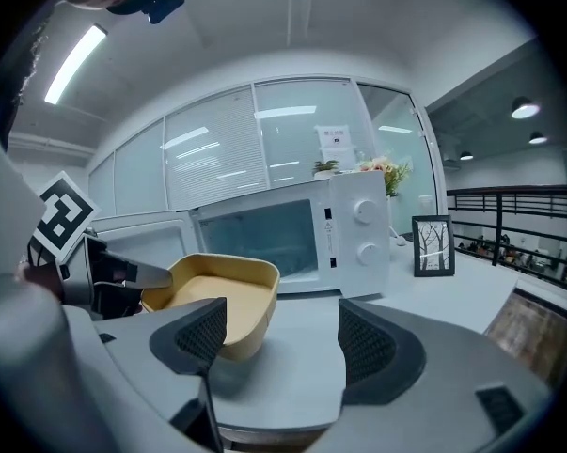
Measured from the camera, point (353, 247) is 0.25 meters away.
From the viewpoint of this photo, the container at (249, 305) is 0.16 meters away.
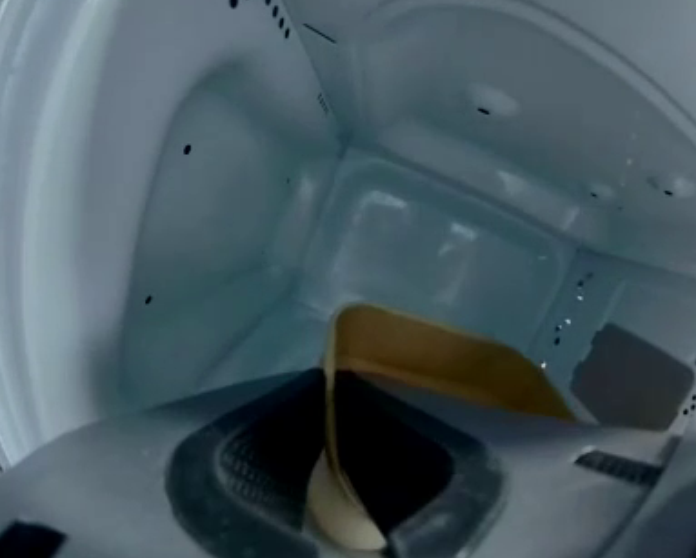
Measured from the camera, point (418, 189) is 0.25 meters away.
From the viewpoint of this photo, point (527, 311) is 0.27 meters away.
